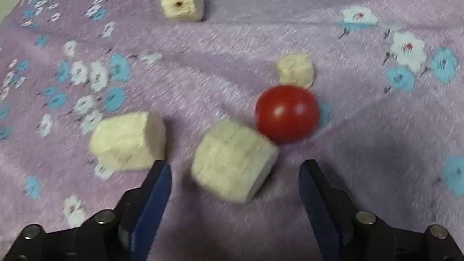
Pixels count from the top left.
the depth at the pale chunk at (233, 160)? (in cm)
10.1 cm
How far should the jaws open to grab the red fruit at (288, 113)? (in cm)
2.9 cm
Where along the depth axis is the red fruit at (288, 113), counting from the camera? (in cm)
11.2 cm
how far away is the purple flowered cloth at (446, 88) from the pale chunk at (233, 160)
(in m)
0.129 m
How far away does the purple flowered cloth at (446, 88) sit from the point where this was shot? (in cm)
11.8 cm
